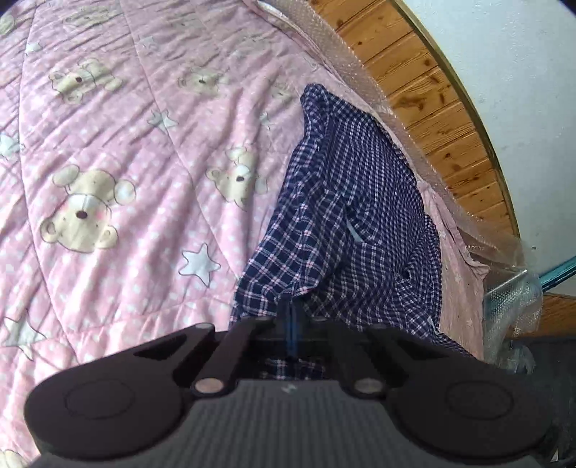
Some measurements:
how much farther is the spot at (439, 262) compared to the navy plaid shirt located at (356, 216)
I need it in meters. -> approximately 0.147 meters
what is the distance from camera to the wooden plank floor located at (432, 94) minus the distance to the spot at (234, 206)
I need it in meters. -> approximately 0.238 meters
In three-dimensional space, how far apart are the pink quilt located at (119, 144) and the wooden plank floor located at (432, 94) in meters? -> approximately 0.565 meters
Straight-line distance, the navy plaid shirt located at (356, 216) to the spot at (82, 190) in meters? -> approximately 0.260 meters
The pink quilt located at (119, 144) — depth in meters? -> approximately 0.150 meters
